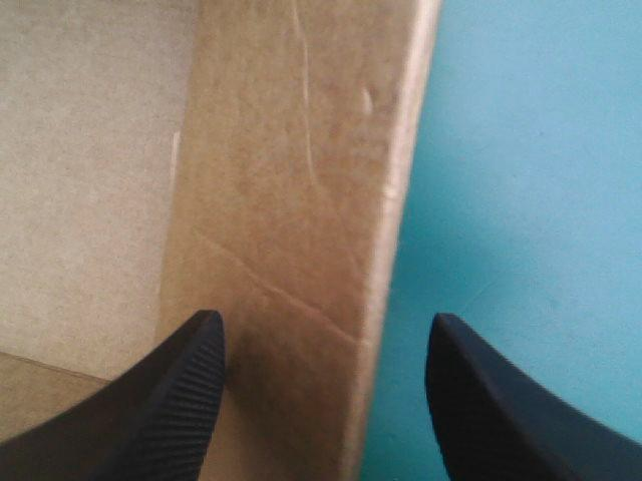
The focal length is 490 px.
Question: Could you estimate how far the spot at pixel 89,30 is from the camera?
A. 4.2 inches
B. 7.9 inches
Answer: B. 7.9 inches

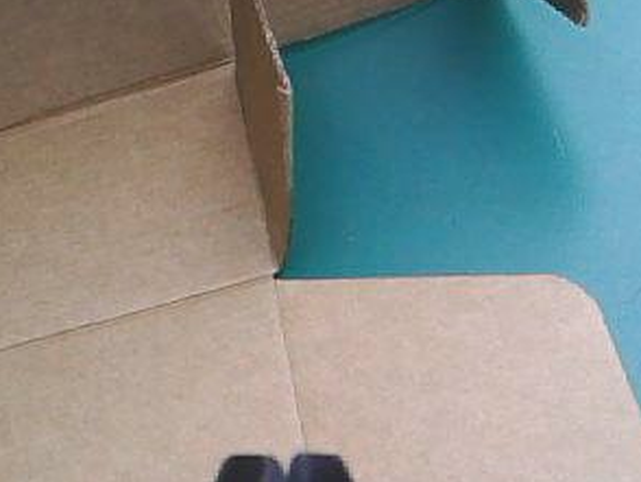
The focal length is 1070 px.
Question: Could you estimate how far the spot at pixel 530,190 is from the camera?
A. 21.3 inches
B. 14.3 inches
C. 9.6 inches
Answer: B. 14.3 inches

